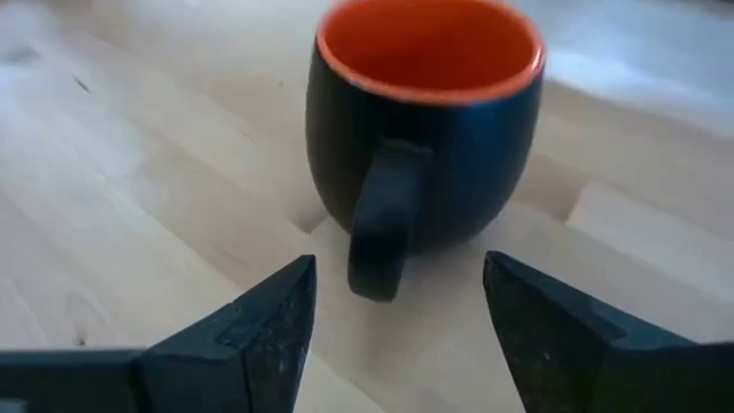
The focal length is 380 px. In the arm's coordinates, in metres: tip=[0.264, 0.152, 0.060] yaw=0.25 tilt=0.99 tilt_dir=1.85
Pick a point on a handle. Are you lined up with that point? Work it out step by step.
Handle: at (391, 196)
Where the gripper would land if lowered vertically: (398, 355)
Gap right in the picture ≈ -0.002 m
Gap up in the picture ≈ 0.025 m
Picture right, in the arm's axes = (cos(yaw), sin(yaw)) = (cos(0.25), sin(0.25)) = (0.969, 0.247)
Picture up, in the arm's axes = (-sin(yaw), cos(yaw)) = (-0.247, 0.969)
Move = gap right * picture right + gap up * picture up = -0.002 * (0.969, 0.247) + 0.025 * (-0.247, 0.969) = (-0.008, 0.024) m
Goal = tip + move = (0.264, 0.152) + (-0.008, 0.024) = (0.256, 0.176) m
Length of the move = sqrt((-0.008)^2 + 0.024^2) = 0.025 m
Lined up (within 0.02 m)? 0.025 >= 0.02, so no
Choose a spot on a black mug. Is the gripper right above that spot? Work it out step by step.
Black mug: at (427, 76)
Where the gripper would land if lowered vertically: (398, 355)
Gap right in the picture ≈ 0.019 m
Gap up in the picture ≈ 0.114 m
Picture right, in the arm's axes = (cos(yaw), sin(yaw)) = (cos(0.25), sin(0.25)) = (0.969, 0.247)
Picture up, in the arm's axes = (-sin(yaw), cos(yaw)) = (-0.247, 0.969)
Move = gap right * picture right + gap up * picture up = 0.019 * (0.969, 0.247) + 0.114 * (-0.247, 0.969) = (-0.010, 0.115) m
Goal = tip + move = (0.264, 0.152) + (-0.010, 0.115) = (0.254, 0.267) m
Length of the move = sqrt((-0.010)^2 + 0.115^2) = 0.115 m
Lined up (within 0.02 m)? 0.115 >= 0.02, so no
